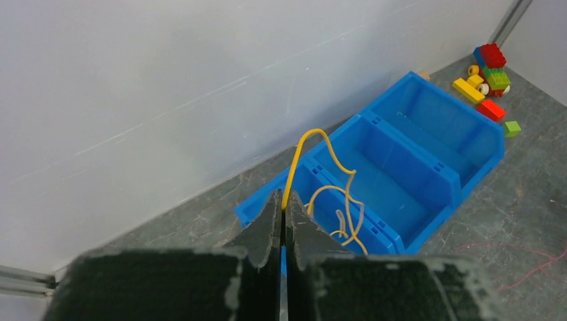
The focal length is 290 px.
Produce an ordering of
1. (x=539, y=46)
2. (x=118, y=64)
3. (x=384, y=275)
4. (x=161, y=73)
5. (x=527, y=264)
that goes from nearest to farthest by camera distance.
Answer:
(x=384, y=275)
(x=118, y=64)
(x=161, y=73)
(x=527, y=264)
(x=539, y=46)

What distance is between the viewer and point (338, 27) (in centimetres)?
46.5

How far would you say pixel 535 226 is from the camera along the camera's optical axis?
53.3cm

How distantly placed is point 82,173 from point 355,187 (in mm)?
474

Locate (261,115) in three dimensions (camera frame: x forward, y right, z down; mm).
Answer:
(531, -48, -83)

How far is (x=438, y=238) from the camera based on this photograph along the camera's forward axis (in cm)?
53.3

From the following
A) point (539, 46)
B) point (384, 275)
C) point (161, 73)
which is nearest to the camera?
point (384, 275)

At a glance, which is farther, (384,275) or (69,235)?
(69,235)

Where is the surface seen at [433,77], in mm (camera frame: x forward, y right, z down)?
(736, 374, -215)

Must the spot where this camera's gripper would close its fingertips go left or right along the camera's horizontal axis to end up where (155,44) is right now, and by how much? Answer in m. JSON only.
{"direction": "left", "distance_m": 0.153}

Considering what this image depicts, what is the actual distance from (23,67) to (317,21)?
362 mm

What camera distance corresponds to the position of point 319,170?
493mm

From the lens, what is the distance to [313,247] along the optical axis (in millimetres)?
79

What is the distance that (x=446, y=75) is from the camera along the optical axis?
0.74 meters

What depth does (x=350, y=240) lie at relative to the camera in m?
0.51

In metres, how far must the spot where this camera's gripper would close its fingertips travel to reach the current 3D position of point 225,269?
0.12

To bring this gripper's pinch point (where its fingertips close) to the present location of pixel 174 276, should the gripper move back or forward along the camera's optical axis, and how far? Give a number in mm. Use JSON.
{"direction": "back", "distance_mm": 117}

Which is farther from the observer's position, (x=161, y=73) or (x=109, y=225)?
(x=109, y=225)

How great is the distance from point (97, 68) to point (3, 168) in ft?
0.59

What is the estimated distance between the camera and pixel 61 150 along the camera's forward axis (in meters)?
0.37

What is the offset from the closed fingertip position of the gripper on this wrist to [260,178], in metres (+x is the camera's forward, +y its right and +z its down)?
(0.470, -0.057, 0.018)

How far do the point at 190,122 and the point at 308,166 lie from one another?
20.6 cm

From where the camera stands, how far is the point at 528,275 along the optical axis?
493 mm

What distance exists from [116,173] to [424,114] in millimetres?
608

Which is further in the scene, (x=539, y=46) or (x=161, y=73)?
(x=539, y=46)

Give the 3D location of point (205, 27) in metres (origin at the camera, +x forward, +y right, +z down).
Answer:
(0.352, -0.101, -0.164)

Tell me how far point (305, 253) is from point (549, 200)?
0.70 m
